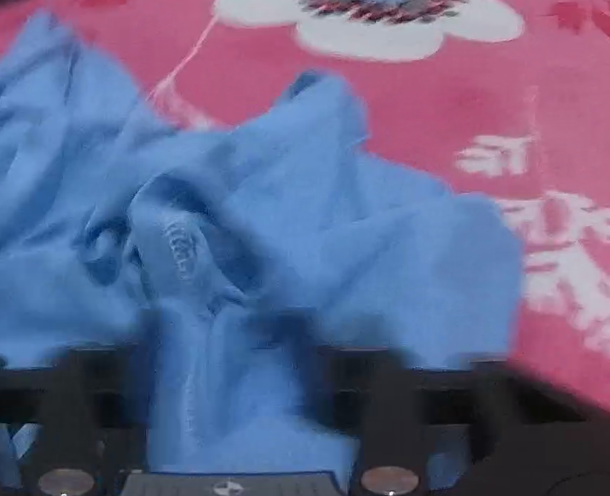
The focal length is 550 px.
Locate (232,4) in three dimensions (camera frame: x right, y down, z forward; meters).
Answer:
(-0.053, -0.188, 0.399)

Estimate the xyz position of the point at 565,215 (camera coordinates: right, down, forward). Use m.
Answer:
(0.111, -0.011, 0.218)

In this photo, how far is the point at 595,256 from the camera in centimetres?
20.0

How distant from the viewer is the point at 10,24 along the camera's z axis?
1.268 ft

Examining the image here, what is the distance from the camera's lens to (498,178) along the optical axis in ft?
0.77

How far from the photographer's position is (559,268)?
0.19 metres

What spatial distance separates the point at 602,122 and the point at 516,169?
0.10 meters

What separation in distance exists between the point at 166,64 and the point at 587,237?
256 mm

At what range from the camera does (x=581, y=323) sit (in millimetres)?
174

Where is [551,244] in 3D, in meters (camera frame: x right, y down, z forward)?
(0.097, 0.000, 0.203)

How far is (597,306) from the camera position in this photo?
18.0 cm

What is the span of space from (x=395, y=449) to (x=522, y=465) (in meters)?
0.02

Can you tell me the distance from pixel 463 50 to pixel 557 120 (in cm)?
9.3

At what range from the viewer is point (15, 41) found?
34.6cm

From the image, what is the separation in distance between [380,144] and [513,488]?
209mm

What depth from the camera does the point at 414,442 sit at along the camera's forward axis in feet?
0.24

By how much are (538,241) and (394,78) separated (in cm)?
14.6

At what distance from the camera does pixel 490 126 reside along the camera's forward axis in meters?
0.27
